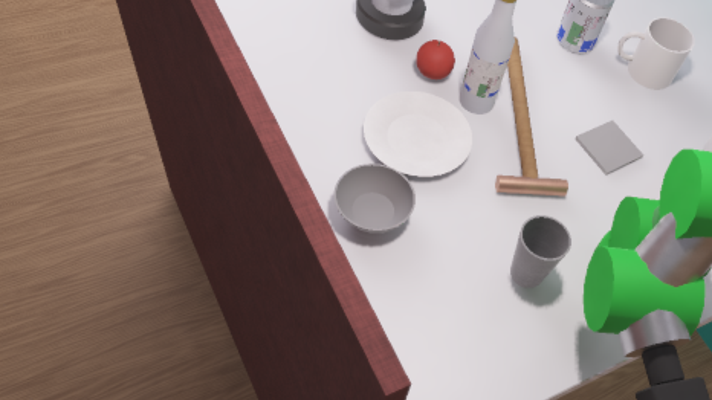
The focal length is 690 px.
Between the spot at x=63, y=234 and the bowl at x=375, y=197, the one lying at greater depth is the spot at x=63, y=234.
Between the cup at x=543, y=243 and the mug at x=656, y=60, the one that lies farther from the camera is the mug.
The depth of the spot at x=581, y=145 is 112 cm.
